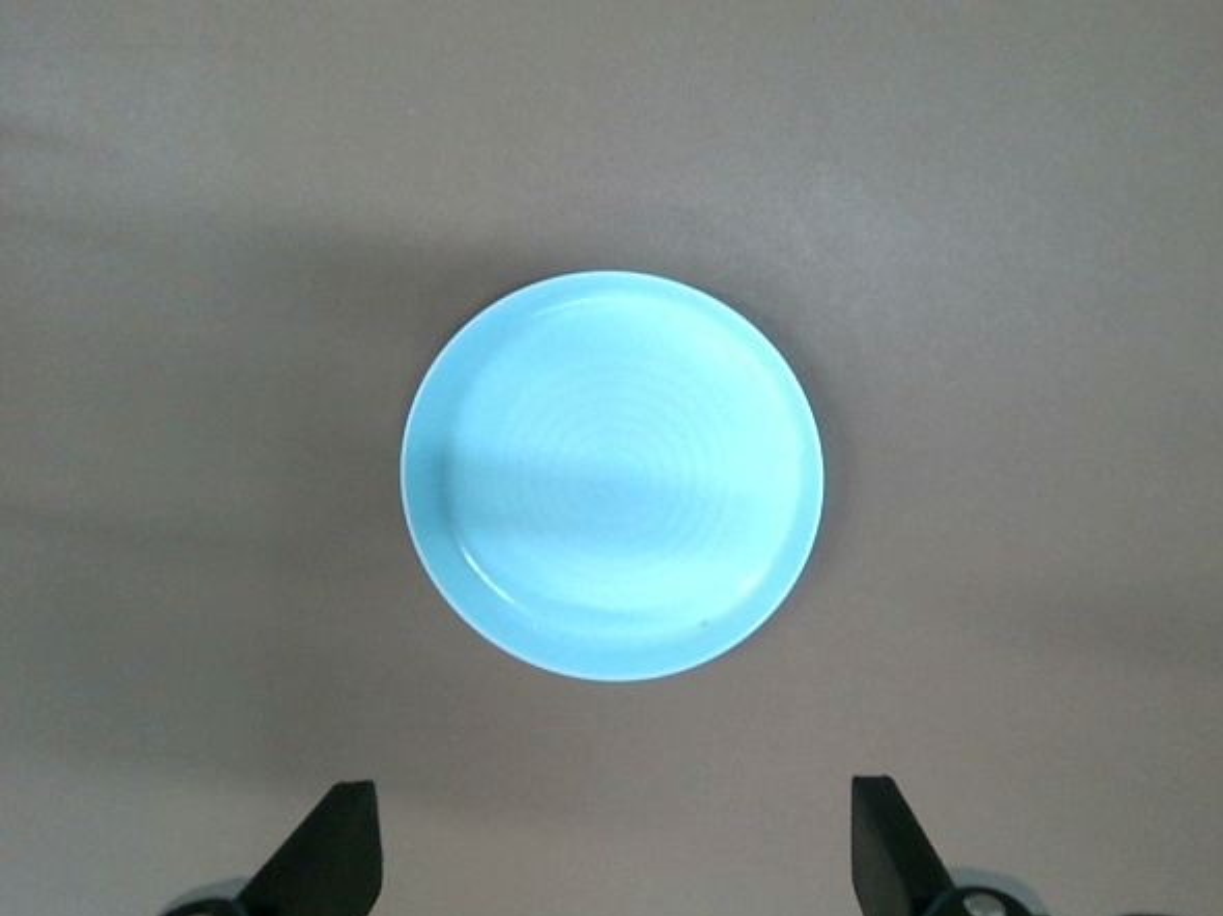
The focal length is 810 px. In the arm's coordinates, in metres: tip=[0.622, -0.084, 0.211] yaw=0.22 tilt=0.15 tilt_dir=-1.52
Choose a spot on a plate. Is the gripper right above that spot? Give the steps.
Plate: at (614, 475)
Going straight down, the gripper lands at: (652, 506)
Gap right in the image ≈ -0.017 m
Gap up in the image ≈ 0.015 m
Image right, in the arm's axes = (cos(yaw), sin(yaw)) = (cos(0.22), sin(0.22)) = (0.976, 0.218)
Image up, in the arm's axes = (-sin(yaw), cos(yaw)) = (-0.218, 0.976)
Move = gap right * image right + gap up * image up = -0.017 * (0.976, 0.218) + 0.015 * (-0.218, 0.976) = (-0.020, 0.011) m
New position = tip + move = (0.622, -0.084) + (-0.020, 0.011) = (0.602, -0.073) m
Length of the move = sqrt((-0.020)^2 + 0.011^2) = 0.023 m
Lined up (within 0.02 m)? 0.023 >= 0.02, so no
